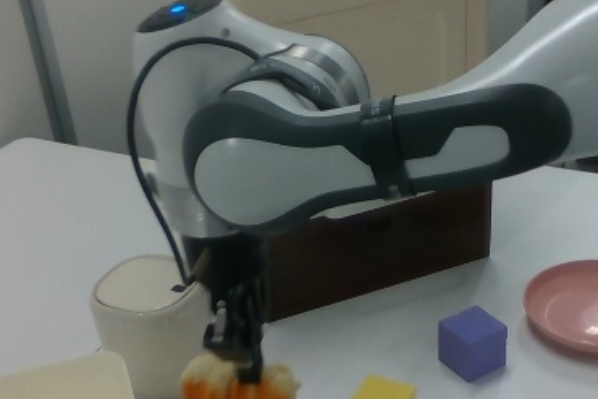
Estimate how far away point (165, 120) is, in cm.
73.8
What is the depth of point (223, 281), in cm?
82.5
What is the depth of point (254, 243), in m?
0.821
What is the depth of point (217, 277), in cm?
82.2
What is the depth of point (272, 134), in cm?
63.0
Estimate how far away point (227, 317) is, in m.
0.839
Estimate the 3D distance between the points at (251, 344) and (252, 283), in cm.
5.7
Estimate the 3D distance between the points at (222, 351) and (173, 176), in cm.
16.5
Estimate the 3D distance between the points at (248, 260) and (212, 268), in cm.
3.0
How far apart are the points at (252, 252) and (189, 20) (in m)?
0.207
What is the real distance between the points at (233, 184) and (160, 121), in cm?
12.8
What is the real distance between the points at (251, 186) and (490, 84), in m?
0.164
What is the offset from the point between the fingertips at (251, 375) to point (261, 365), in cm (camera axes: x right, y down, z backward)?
0.9, -1.0, 0.6
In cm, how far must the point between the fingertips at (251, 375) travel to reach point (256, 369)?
2.1
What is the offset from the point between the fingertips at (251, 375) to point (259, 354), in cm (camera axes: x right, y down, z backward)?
0.8, -2.1, 1.3
